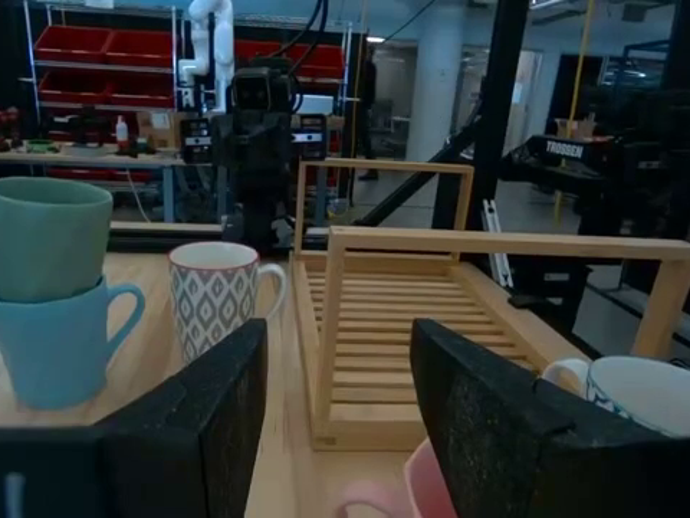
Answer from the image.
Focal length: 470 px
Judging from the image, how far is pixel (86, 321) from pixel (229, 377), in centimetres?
about 33.2 cm
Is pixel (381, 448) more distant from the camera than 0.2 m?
yes
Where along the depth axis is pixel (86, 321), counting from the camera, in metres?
about 0.348 m
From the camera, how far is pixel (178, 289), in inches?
about 16.2 in
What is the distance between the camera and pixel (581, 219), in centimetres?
about 92.5 cm
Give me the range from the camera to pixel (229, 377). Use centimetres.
about 7.3 cm
